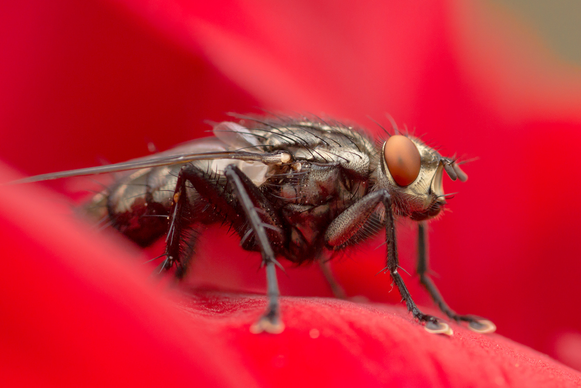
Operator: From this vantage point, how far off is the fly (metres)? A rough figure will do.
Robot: Approximately 0.02 metres
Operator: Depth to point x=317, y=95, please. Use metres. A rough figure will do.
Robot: Approximately 0.02 metres
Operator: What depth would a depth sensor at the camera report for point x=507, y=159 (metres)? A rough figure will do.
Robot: Approximately 0.02 metres
